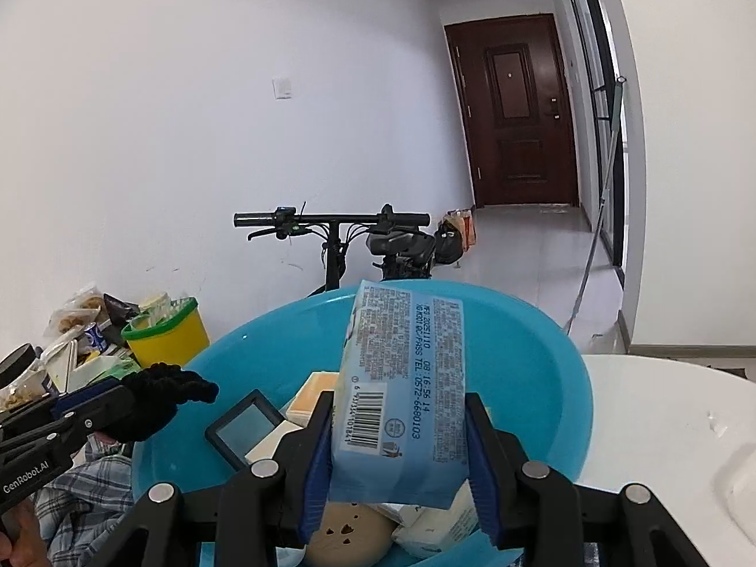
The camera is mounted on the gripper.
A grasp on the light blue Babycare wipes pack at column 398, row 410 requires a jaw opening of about 4 cm.
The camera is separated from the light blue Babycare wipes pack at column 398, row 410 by 10 cm.
